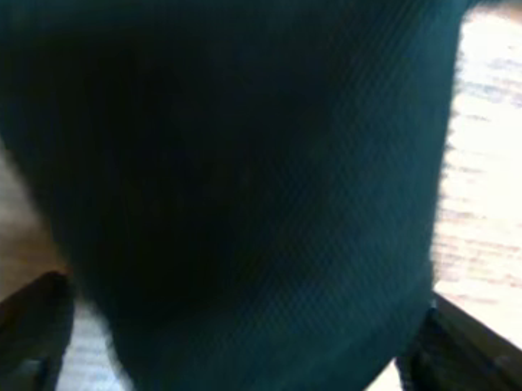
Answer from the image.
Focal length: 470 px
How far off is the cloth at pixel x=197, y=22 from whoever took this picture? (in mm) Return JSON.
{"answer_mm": 85}
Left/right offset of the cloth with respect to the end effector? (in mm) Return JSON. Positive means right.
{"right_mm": -6}
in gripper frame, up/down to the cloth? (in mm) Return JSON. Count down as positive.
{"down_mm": -53}
